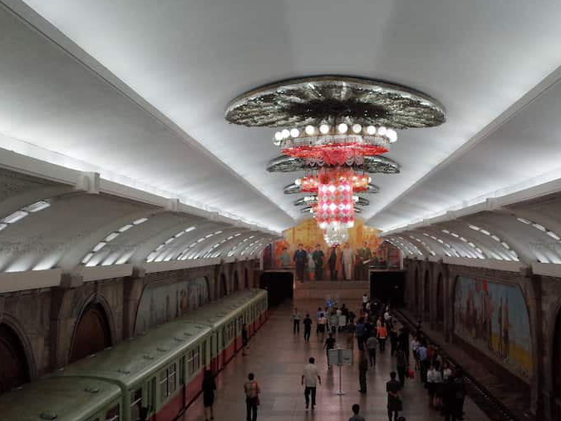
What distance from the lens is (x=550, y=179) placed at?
9.02 m

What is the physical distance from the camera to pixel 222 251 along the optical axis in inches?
1129

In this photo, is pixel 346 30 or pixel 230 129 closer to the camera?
pixel 346 30

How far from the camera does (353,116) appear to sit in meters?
9.17

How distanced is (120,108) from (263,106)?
245cm

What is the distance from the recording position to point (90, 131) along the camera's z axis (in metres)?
7.36

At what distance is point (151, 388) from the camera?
11626 millimetres

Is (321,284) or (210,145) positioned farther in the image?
(321,284)

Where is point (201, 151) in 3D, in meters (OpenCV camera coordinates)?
(-1.17, -0.91, 9.80)

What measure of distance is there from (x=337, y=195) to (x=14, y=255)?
5405mm

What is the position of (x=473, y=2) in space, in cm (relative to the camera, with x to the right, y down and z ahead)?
(164, -176, 522)

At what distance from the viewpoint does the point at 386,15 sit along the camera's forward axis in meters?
5.88

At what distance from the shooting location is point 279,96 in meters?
8.41

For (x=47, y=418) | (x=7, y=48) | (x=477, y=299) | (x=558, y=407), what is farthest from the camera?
(x=477, y=299)

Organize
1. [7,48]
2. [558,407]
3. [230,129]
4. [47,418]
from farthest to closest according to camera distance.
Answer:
[558,407]
[230,129]
[47,418]
[7,48]

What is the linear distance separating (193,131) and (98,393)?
391 centimetres

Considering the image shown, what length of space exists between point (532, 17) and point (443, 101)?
2900 mm

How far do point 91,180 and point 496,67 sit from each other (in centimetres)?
464

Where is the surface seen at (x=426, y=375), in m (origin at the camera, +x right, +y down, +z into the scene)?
(3.57, 3.98, 15.67)

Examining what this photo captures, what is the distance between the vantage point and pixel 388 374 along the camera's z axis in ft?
59.9

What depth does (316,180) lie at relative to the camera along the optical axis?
12.4 m

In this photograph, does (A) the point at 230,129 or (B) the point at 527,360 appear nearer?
(A) the point at 230,129

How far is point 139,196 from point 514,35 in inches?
221
